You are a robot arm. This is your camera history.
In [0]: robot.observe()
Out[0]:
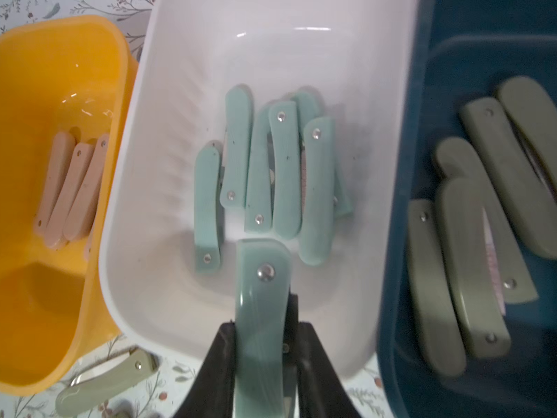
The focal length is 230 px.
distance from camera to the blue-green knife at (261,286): 0.084 meters
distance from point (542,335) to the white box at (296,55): 0.244 meters
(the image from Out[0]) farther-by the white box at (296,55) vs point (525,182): 0.052 meters
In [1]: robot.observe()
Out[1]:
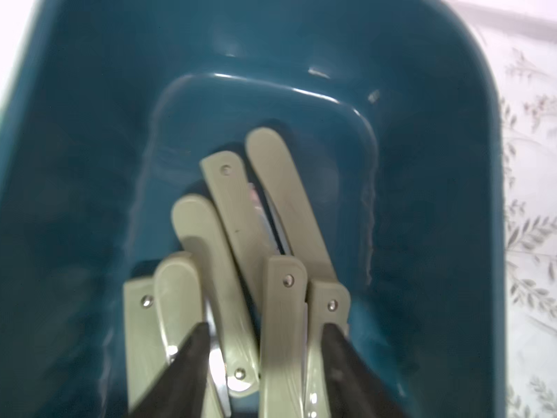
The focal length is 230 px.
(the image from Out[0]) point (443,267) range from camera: 0.152 meters
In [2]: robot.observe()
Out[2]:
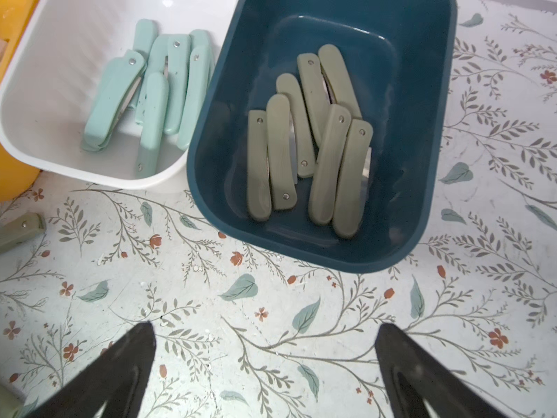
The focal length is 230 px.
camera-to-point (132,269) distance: 0.209 meters
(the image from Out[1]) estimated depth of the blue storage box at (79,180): 0.084 meters
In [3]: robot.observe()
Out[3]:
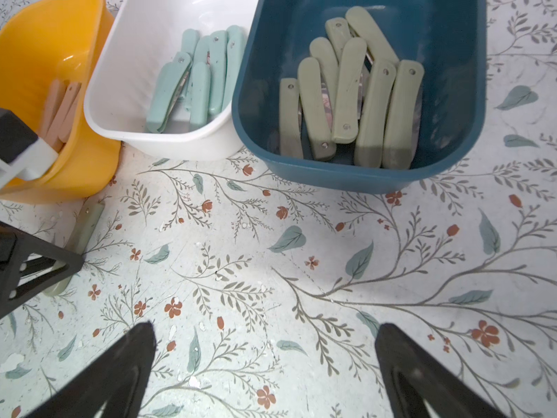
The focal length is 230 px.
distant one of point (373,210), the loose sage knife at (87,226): the loose sage knife at (87,226)
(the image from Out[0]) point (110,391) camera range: 0.189 meters
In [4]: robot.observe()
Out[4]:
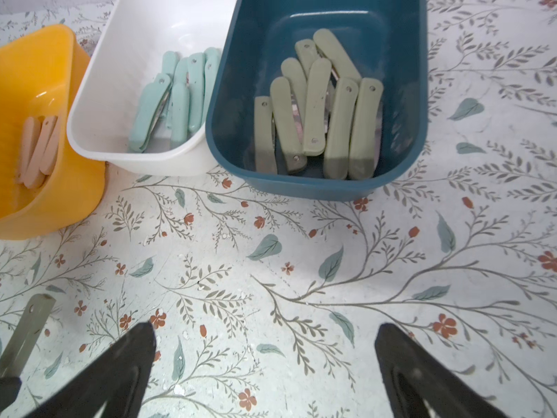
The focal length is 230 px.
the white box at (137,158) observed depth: 0.197 meters
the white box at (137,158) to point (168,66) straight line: 0.168 meters
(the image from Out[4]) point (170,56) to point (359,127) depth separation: 0.075 meters
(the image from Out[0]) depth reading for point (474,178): 0.152 meters
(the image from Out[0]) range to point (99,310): 0.147 meters
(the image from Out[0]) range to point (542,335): 0.149 meters
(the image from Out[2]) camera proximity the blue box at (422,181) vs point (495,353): the blue box at (422,181)
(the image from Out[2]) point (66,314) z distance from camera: 0.200 meters
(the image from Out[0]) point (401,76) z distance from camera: 0.127 meters
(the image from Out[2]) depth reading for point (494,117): 0.245 meters
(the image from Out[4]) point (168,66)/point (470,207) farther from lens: point (168,66)
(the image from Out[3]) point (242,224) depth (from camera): 0.224 meters
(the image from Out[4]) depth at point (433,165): 0.222 meters
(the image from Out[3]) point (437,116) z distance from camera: 0.194 meters
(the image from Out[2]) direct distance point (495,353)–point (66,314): 0.370 meters
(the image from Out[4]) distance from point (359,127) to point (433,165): 0.074 meters
